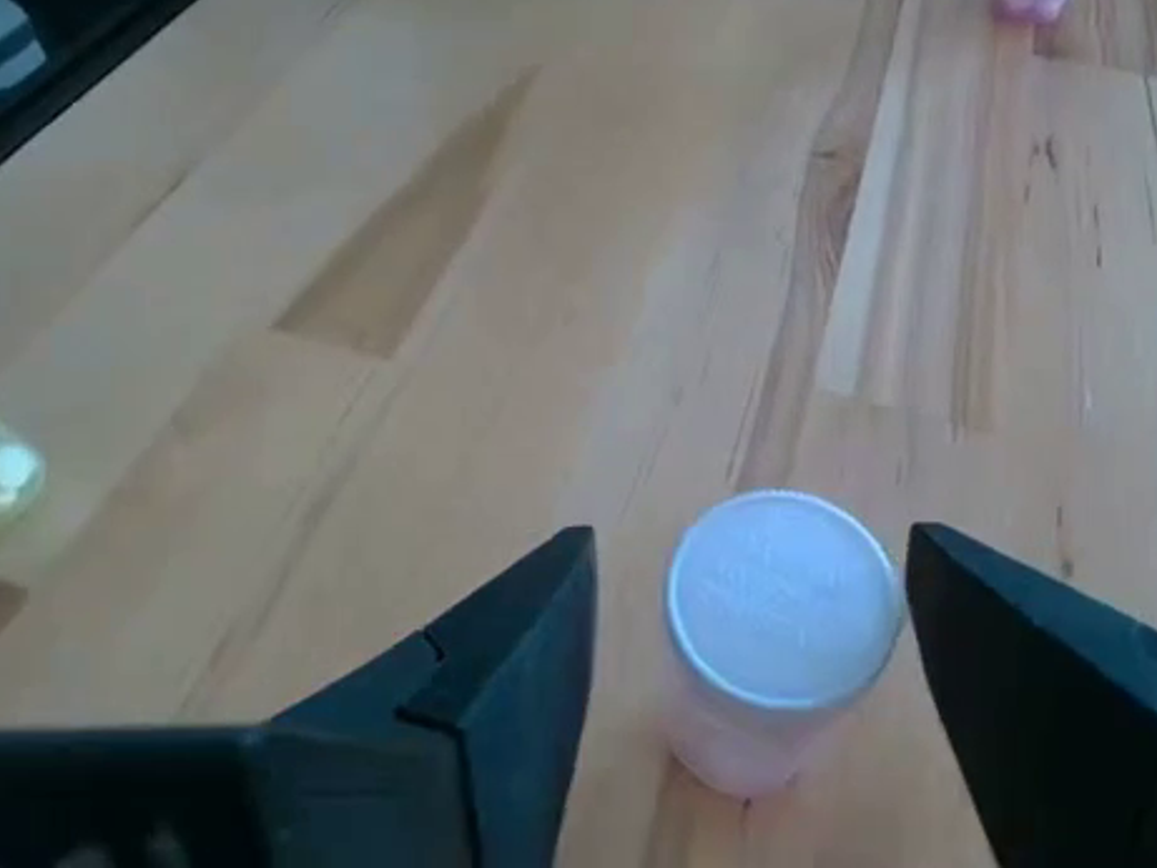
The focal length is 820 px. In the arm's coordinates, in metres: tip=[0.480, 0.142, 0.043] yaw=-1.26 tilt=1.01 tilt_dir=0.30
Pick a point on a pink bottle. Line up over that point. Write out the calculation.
Pink bottle: pixel (784, 630)
Spot straight below the gripper: (770, 557)
Gap right in the image ~ 0.000 m
Gap up in the image ~ -0.015 m
Image right, in the arm's axes = (cos(yaw), sin(yaw)) = (cos(-1.26), sin(-1.26)) = (0.306, -0.952)
Image up, in the arm's axes = (-sin(yaw), cos(yaw)) = (0.952, 0.306)
Move = gap right * image right + gap up * image up = 0.000 * (0.306, -0.952) + (-0.015) * (0.952, 0.306) = (-0.014, -0.005) m
Goal = tip + move = (0.480, 0.142) + (-0.014, -0.005) = (0.466, 0.137) m
Length of the move = sqrt((-0.014)**2 + (-0.005)**2) = 0.015 m
Lined up to begin with (within 0.02 m)? 0.015 < 0.02, so yes
